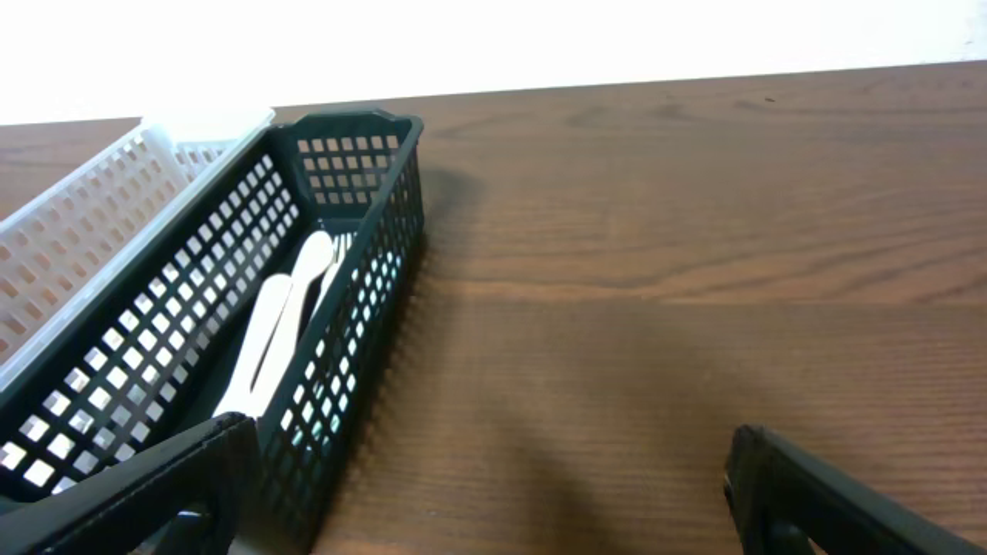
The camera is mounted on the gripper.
[request] Exercise: find the lateral displacement from the fingertips to the spoon at pixel (316, 248).
[reply] Left: 13.2 centimetres.
[request] If the hand keeps moving straight where it points, how far until the fingertips are level with the spoon at pixel (316, 248)?
[reply] Approximately 27.9 centimetres.
[request] Gripper needs to go left or right to reach the black basket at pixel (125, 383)?
[reply] Left.
[request] How far does the TCP still need to travel forward to reach the level of the black basket?
[reply] Approximately 13.5 centimetres.
